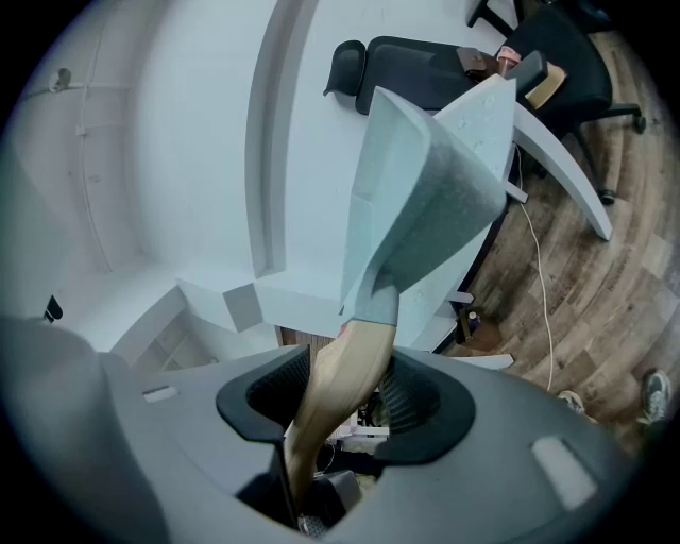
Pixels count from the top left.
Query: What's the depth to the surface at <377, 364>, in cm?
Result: It's 8cm away.
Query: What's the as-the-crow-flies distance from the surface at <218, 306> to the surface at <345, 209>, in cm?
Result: roughly 97cm
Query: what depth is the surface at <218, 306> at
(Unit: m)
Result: Looks like 0.86m.
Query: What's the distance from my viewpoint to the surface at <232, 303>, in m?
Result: Roughly 0.87m.
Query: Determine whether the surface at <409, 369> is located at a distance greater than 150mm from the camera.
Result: nope
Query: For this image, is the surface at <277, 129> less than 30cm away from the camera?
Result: nope
